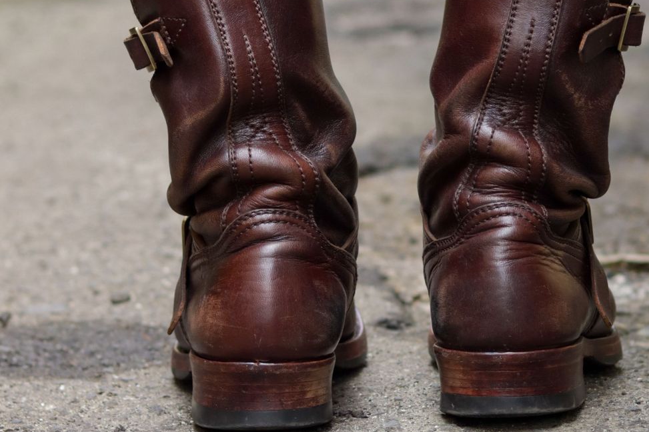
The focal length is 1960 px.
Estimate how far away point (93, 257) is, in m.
1.277
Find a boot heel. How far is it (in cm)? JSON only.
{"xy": [510, 381], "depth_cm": 100.8}
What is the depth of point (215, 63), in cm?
101.0
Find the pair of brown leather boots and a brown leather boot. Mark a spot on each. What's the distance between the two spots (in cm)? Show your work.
Pair of brown leather boots: at (307, 161), depth ≈ 102.7 cm
Brown leather boot: at (253, 166), depth ≈ 101.7 cm
Offset across the image ≈ 2.8 cm
Depth offset = 102.7 - 101.7 = 1.0 cm
Distance = √(offset across the image² + depth offset²) = √(2.8² + 1.0²) = 3.0 cm
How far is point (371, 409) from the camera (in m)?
1.042
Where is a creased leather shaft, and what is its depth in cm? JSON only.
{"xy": [523, 125], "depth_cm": 103.2}
